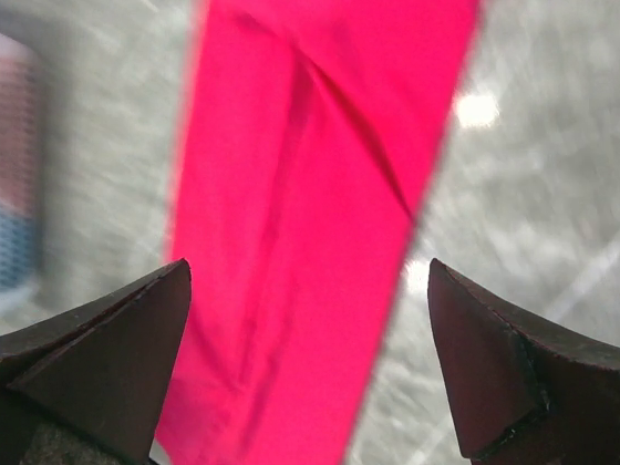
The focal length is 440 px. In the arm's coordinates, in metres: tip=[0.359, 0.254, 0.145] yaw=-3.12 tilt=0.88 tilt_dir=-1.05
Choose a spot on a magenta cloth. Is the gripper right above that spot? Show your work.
Magenta cloth: at (329, 61)
Going straight down, the gripper lands at: (426, 224)
Gap right in the image ≈ -0.060 m
Gap up in the image ≈ 0.099 m
Image right, in the arm's axes = (cos(yaw), sin(yaw)) = (cos(-3.12), sin(-3.12)) = (-1.000, -0.022)
Image up, in the arm's axes = (-sin(yaw), cos(yaw)) = (0.022, -1.000)
Move = gap right · image right + gap up · image up = -0.060 · (-1.000, -0.022) + 0.099 · (0.022, -1.000) = (0.062, -0.098) m
New position = tip + move = (0.359, 0.254) + (0.062, -0.098) = (0.421, 0.156) m
Length of the move = √(0.062² + (-0.098)²) = 0.116 m
Lined up (within 0.02 m)? 0.116 ≥ 0.02, so no
